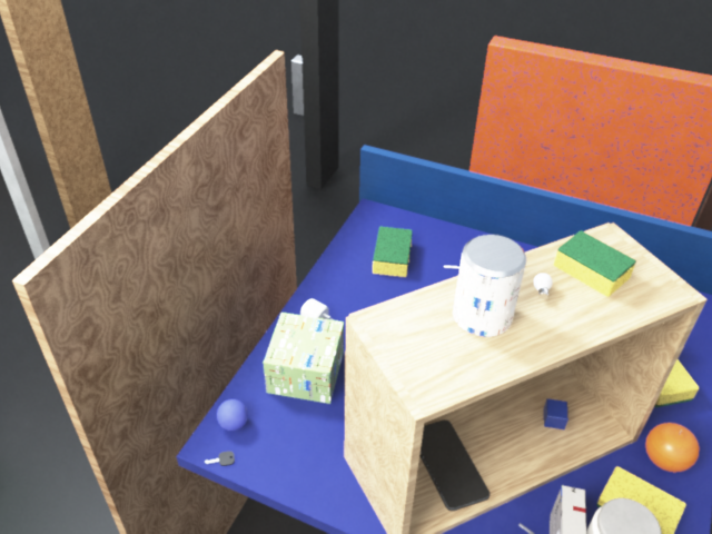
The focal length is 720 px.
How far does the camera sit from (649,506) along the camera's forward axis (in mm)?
1063

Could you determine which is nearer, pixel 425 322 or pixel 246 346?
pixel 425 322

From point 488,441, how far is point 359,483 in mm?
219

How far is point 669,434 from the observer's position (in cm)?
110.6

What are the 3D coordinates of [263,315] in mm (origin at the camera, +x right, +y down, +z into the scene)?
(-233, 121, 1786)

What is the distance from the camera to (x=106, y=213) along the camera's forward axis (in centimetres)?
109.0

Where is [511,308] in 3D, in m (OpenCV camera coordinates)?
(0.187, 0.050, 0.875)

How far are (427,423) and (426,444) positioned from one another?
4.7 cm

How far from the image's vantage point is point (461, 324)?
90.2cm

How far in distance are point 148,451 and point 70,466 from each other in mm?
860

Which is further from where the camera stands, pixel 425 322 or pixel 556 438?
pixel 556 438

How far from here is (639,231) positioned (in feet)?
4.630

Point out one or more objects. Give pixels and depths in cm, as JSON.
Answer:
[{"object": "charger", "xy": [315, 309], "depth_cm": 131.5}, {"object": "sponge", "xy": [646, 495], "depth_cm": 107.6}, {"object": "ball", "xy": [231, 415], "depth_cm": 113.6}, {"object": "block", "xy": [555, 414], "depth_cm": 115.7}]

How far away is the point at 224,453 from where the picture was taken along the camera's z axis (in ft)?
3.715

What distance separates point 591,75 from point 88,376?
162.7cm

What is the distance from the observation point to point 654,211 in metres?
2.288

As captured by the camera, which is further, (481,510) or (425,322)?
(481,510)

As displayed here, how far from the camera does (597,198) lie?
233.9cm
